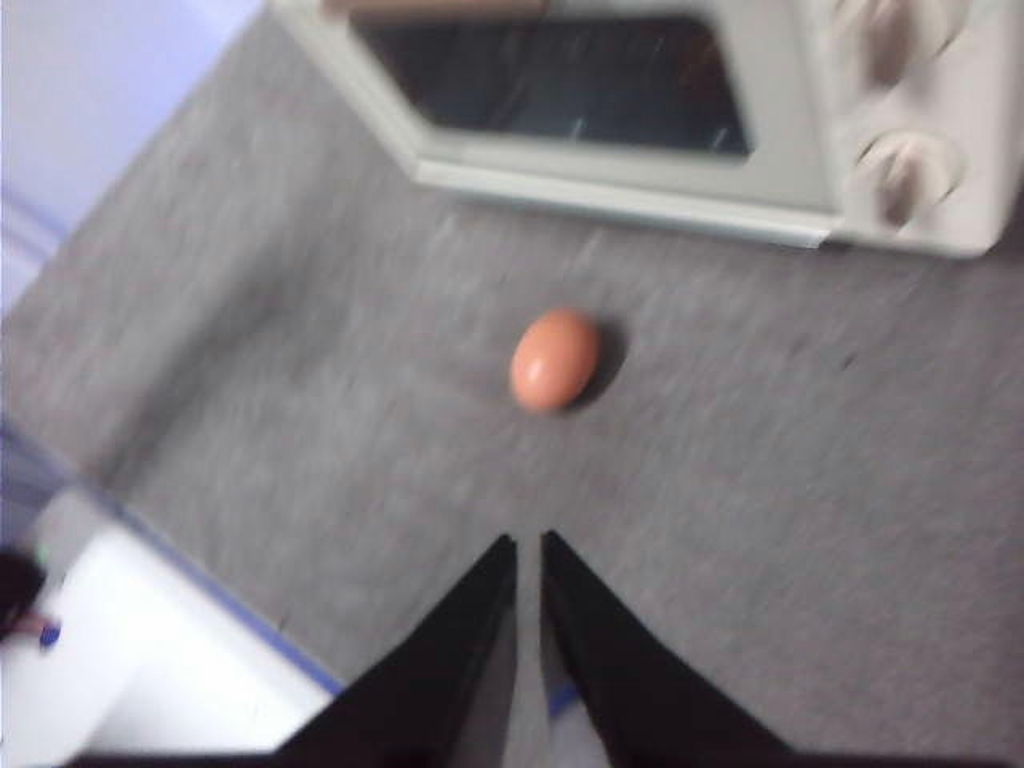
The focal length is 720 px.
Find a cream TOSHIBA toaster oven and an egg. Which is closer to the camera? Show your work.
Cream TOSHIBA toaster oven: pixel (784, 120), depth ≈ 30.5 cm
Egg: pixel (560, 348), depth ≈ 37.8 cm
Comparison: 30.5 < 37.8
Closer: cream TOSHIBA toaster oven
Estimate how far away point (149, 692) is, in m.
0.429
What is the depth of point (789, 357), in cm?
35.8
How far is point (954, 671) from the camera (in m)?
0.270
